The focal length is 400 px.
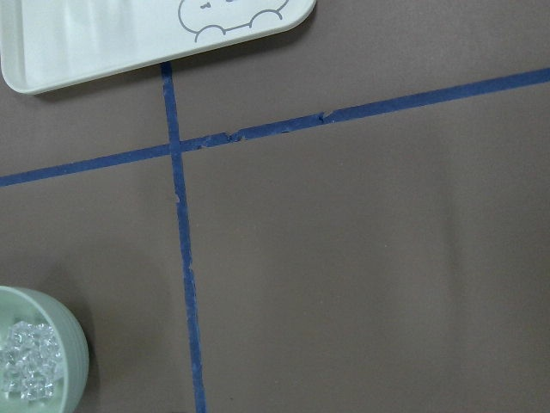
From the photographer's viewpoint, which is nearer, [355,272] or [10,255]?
[355,272]

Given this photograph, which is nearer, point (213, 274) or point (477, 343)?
point (477, 343)

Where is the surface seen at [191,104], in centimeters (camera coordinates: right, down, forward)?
(-7.4, -8.8, 34.9)

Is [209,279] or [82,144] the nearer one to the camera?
[209,279]

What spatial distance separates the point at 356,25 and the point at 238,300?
243mm

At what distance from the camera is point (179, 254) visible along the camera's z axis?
0.344 meters

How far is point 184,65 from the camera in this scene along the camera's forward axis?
352 millimetres

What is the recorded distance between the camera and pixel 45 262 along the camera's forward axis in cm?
37.6

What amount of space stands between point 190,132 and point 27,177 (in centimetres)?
17.6

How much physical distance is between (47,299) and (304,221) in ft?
0.730

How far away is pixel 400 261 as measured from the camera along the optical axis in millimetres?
301

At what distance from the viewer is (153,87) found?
1.177ft

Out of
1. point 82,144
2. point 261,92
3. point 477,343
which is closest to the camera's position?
point 477,343

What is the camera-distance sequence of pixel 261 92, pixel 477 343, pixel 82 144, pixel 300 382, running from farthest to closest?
pixel 82 144
pixel 261 92
pixel 300 382
pixel 477 343

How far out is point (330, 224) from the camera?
0.315 metres

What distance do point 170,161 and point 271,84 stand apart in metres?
0.110

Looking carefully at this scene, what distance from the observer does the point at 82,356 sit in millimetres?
327

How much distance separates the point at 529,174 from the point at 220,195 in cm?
23.5

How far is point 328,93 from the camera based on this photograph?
0.320 m

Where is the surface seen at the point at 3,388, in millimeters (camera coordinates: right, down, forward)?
(-246, 165, 356)

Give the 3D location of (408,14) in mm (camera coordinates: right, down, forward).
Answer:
(103, -149, 309)

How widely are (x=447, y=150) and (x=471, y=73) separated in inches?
2.35

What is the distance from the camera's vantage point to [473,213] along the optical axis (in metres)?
0.291
